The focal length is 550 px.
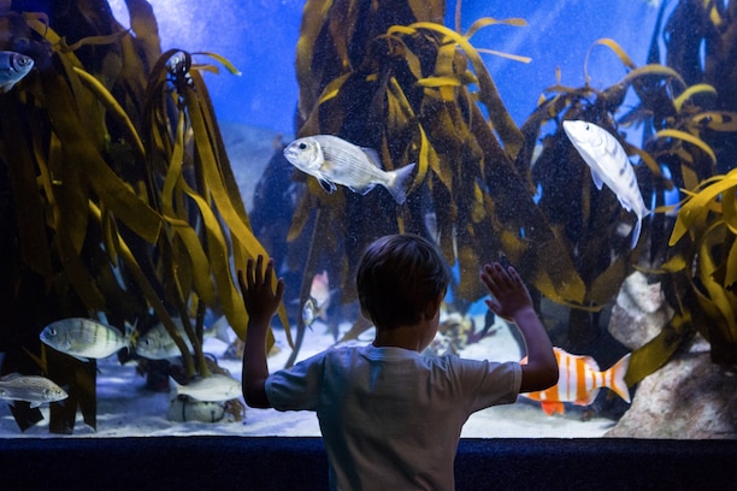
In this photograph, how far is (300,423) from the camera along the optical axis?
327cm

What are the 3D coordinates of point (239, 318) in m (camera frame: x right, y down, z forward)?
(-0.75, 0.42, 3.21)

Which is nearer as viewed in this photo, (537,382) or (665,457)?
(537,382)

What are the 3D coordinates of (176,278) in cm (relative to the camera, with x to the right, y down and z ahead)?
(-119, 20, 342)

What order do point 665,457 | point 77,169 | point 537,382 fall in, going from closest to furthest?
point 537,382 < point 665,457 < point 77,169

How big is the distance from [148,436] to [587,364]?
2338 mm

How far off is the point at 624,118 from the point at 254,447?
10.1 ft

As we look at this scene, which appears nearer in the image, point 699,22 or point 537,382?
point 537,382

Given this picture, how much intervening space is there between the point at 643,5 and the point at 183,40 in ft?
9.82

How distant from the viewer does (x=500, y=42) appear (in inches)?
139

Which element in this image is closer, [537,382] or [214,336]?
[537,382]

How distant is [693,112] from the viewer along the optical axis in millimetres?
3675

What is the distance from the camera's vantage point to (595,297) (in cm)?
364

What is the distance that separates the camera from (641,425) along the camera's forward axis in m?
3.20

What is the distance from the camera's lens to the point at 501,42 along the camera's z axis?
11.6 feet

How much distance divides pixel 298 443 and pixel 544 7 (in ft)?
9.91

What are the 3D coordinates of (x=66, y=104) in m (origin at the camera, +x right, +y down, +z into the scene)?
(-1.77, -0.83, 3.25)

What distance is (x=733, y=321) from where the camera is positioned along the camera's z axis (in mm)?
3210

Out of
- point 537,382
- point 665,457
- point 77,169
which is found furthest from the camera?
point 77,169

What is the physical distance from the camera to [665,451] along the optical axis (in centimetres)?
275

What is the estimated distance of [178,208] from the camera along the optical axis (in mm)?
3372

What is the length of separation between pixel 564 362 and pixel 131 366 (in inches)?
111

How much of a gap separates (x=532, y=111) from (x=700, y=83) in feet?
3.70
